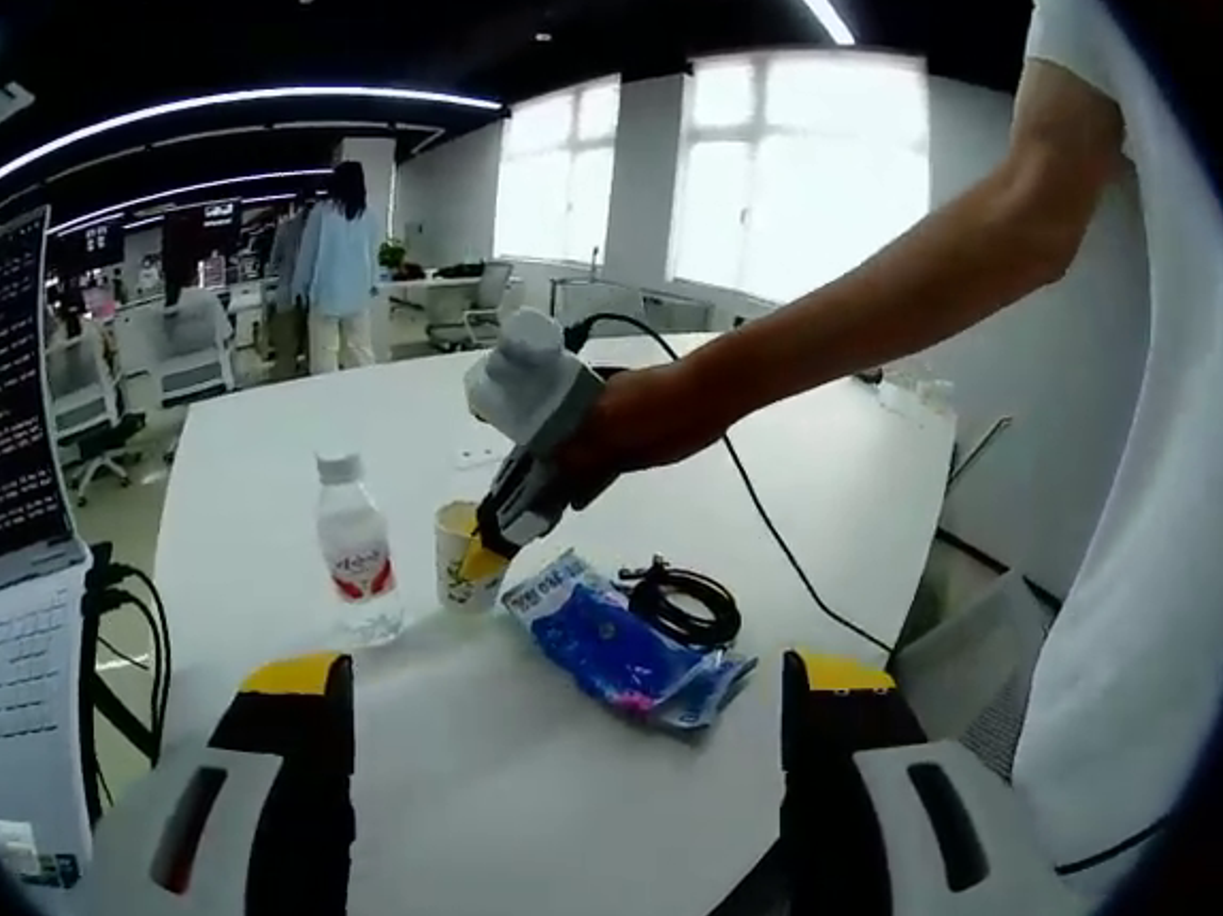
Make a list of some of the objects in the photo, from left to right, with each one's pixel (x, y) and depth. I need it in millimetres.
1. clear plastic bottle: [352, 533]; 284 mm
2. paper cup: [454, 522]; 356 mm
3. office chair: [478, 326]; 3274 mm
4. blue plastic packet: [582, 623]; 355 mm
5. coiled black cable: [655, 593]; 402 mm

